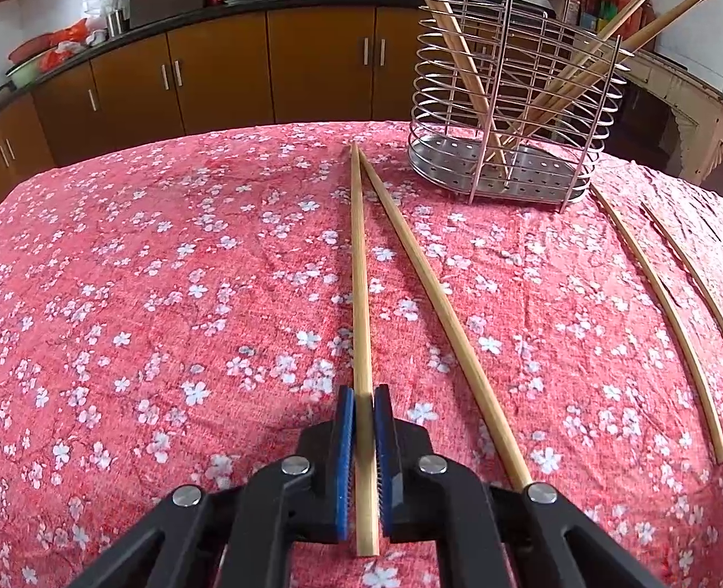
The real-world distance between the point at (324, 301) and the point at (447, 397) is approximately three inches.
Of the point at (551, 114) and the point at (249, 354), the camera is farther from the point at (551, 114).
The estimated distance from the point at (249, 354) to the point at (568, 325) is six inches.
Taking depth into account, the point at (551, 114) and the point at (486, 383) are seven inches apart.
The distance from the camera to the point at (486, 383) comes out to five inches.
